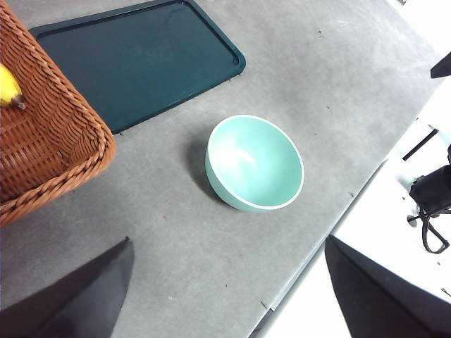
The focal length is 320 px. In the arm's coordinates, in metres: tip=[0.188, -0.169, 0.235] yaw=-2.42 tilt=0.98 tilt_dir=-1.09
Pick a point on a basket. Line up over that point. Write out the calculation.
Basket: pixel (57, 144)
Going straight down, the gripper lands at: (153, 324)
Offset right in the image ≈ -0.120 m
Offset up in the image ≈ 0.155 m
Image right, in the arm's axes = (cos(yaw), sin(yaw)) = (cos(-2.42), sin(-2.42)) = (-0.751, -0.661)
Image up, in the arm's axes = (-sin(yaw), cos(yaw)) = (0.661, -0.751)
Move = offset right × image right + offset up × image up = -0.120 × (-0.751, -0.661) + 0.155 × (0.661, -0.751) = (0.193, -0.037) m
Goal = tip + move = (0.188, -0.169) + (0.193, -0.037) = (0.381, -0.206) m
Distance to move = √(0.193² + (-0.037)²) = 0.197 m
Already lined up (within 0.02 m)? 0.197 ≥ 0.02, so no
